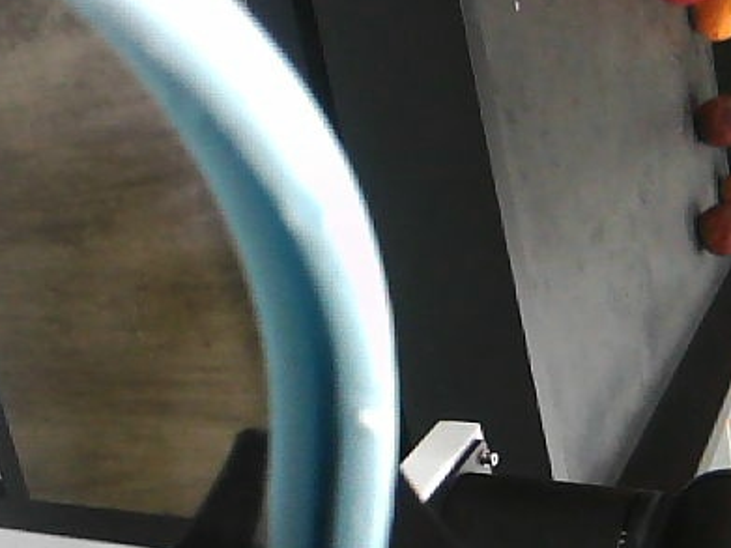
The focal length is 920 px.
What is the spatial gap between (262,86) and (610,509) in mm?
355

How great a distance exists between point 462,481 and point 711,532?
112 millimetres

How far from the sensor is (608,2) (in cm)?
108.5

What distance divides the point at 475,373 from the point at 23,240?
1.734ft

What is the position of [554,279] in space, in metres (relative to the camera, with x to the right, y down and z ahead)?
(0.172, 0.005, 0.855)

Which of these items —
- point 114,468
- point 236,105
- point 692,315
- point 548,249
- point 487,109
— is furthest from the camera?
point 692,315

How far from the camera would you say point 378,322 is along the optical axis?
0.251 ft

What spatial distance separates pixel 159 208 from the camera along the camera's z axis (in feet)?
2.78

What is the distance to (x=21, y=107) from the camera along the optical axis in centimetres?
89.3

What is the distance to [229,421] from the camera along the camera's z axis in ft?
2.89

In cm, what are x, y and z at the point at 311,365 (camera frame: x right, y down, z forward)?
(-0.5, 0.8, 7.8)

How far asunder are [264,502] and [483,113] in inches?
21.96

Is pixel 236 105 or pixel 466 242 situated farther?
pixel 466 242

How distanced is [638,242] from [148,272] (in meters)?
0.59

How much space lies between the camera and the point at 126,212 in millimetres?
868

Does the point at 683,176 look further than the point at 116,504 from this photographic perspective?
Yes

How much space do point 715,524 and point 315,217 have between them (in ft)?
1.08

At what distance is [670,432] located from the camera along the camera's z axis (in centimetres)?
106.0

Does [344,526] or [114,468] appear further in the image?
[114,468]

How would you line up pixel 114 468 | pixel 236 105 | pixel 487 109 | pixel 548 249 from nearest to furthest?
pixel 236 105 < pixel 487 109 < pixel 548 249 < pixel 114 468

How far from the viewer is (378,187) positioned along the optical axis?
0.68 metres

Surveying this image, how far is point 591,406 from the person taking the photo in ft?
3.01

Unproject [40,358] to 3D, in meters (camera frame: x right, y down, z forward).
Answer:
(-0.356, 0.092, 0.991)
